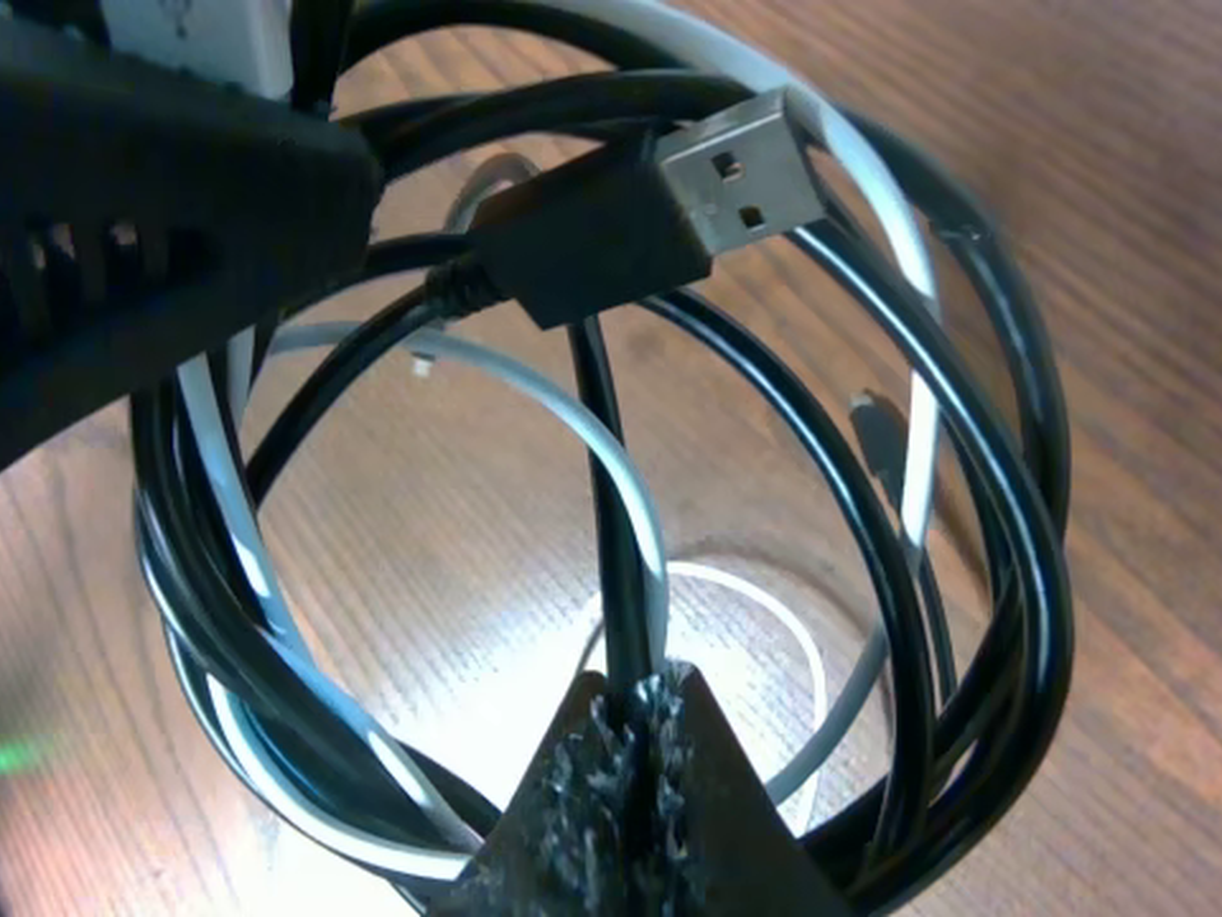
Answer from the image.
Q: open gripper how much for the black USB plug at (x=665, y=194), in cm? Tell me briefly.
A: Width-wise, the black USB plug at (x=665, y=194) comes in at 1.5 cm.
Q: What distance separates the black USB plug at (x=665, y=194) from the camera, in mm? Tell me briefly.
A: The black USB plug at (x=665, y=194) is at a depth of 76 mm.
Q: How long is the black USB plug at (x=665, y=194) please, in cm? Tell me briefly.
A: The maximum extent of the black USB plug at (x=665, y=194) is roughly 3.3 cm.
